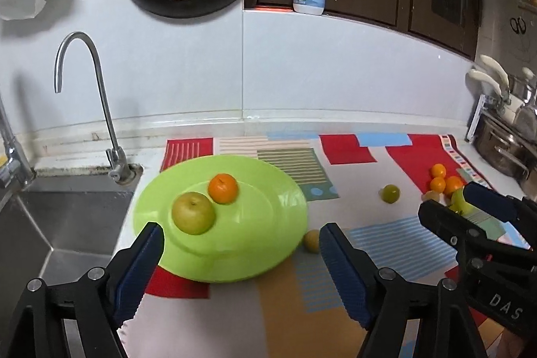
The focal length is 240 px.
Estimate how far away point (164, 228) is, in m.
0.27
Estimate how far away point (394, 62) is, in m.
0.40
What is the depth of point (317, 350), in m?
0.16
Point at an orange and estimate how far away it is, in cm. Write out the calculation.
Pixel: (223, 188)
Endpoints: (212, 178), (234, 199)
Apparent size = sqrt((234 - 212)^2 + (199 - 178)^2) = 30 px
Real size: about 4.1 cm
Depth = focal length * real size / apparent size = 240 * 4.1 / 30 = 32.8 cm
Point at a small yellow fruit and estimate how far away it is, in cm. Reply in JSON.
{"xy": [312, 237], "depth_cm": 25.1}
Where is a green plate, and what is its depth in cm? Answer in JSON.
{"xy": [258, 230], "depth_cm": 28.0}
